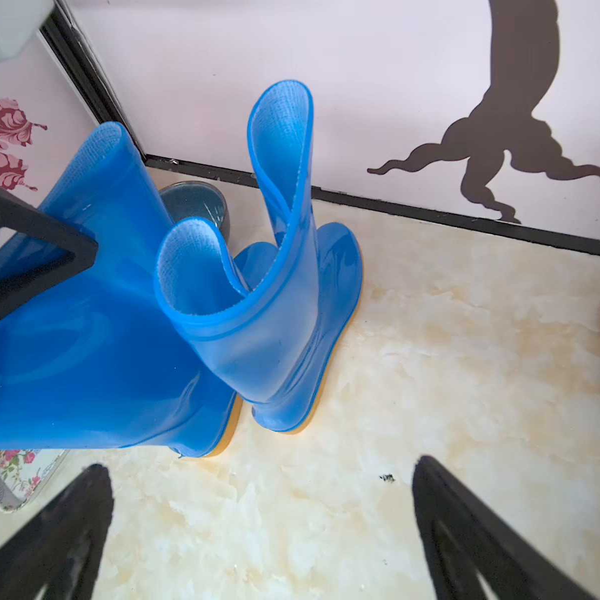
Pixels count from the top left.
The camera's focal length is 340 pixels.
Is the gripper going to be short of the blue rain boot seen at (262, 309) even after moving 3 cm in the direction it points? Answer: yes
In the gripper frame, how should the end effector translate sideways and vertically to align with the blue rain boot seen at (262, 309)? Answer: left by 0.1 cm and up by 2.6 cm
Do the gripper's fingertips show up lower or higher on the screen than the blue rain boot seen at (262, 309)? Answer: lower
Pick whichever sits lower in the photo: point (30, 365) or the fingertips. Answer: the fingertips
